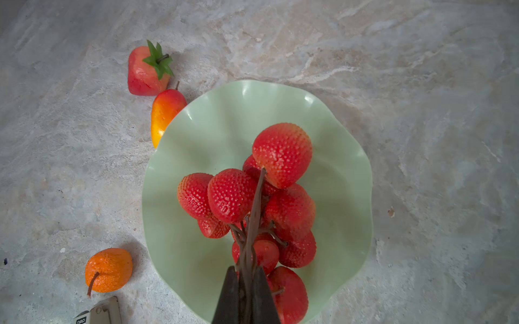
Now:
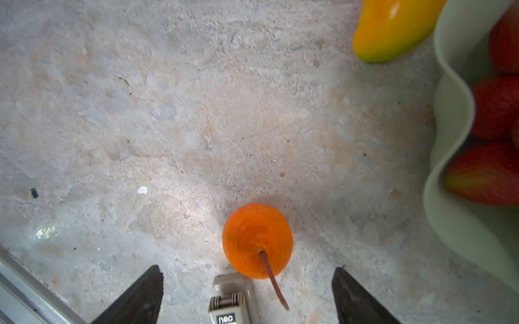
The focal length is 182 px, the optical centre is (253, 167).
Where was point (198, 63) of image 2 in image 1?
[95, 177]
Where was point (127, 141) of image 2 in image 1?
[58, 222]
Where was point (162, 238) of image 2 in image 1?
[69, 280]
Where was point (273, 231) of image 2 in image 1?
[108, 261]
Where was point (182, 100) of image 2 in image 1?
[87, 197]
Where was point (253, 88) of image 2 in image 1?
[120, 185]
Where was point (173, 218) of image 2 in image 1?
[77, 265]
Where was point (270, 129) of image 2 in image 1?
[128, 205]
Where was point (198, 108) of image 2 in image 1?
[94, 199]
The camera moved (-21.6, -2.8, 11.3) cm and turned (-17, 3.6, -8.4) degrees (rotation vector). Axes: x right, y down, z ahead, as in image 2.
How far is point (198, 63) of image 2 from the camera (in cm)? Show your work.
Same point in image 1: (95, 177)
Lens distortion: small, but non-square pixels can throw off triangulation
Estimated depth ≈ 14.5 cm
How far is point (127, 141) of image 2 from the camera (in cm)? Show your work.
Same point in image 1: (58, 222)
Lens distortion: small
Without the rotation = (58, 222) rotated by (17, -3.6, 8.4) degrees = (34, 138)
Parallax in x = 34 - 127 = -93 px
Pixels from centre = 34 - 253 = -219 px
Depth = (focal length · move right - pixels from centre · move ahead) / parallax = (182 · (-21.6) - (-219) · 11.3) / (-93) = (-3931.2 - (-2474.7)) / (-93) = -1456.5 / (-93) = 15.7 cm
